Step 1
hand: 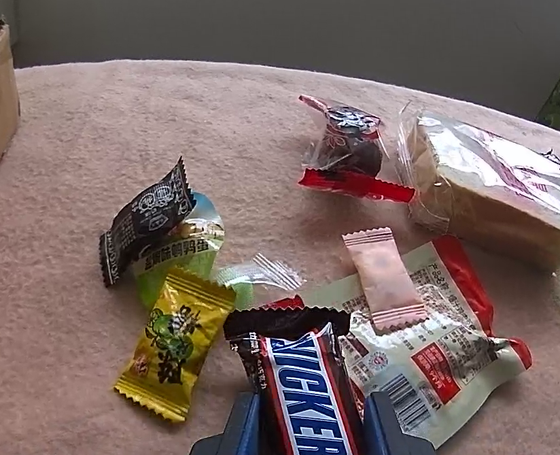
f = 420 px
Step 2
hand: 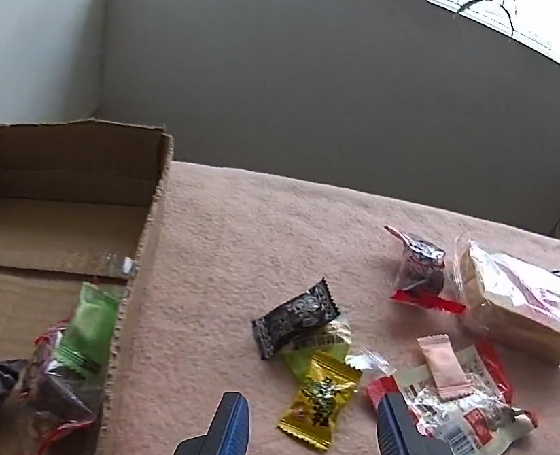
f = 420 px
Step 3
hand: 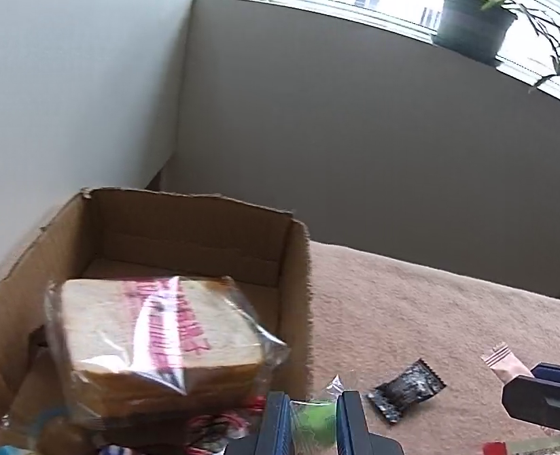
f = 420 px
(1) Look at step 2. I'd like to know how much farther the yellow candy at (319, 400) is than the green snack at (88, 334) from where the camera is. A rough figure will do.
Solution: 3 cm
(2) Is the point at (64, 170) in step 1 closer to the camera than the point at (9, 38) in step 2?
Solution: yes
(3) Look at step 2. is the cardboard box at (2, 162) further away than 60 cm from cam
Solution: no
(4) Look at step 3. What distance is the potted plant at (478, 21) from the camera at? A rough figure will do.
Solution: 62 cm
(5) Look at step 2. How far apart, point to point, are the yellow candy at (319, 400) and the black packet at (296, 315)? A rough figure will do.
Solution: 5 cm
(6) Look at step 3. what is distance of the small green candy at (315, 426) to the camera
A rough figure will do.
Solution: 11 cm
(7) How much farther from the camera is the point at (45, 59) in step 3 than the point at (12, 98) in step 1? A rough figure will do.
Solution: 11 cm
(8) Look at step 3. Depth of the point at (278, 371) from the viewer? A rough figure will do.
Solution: 21 cm
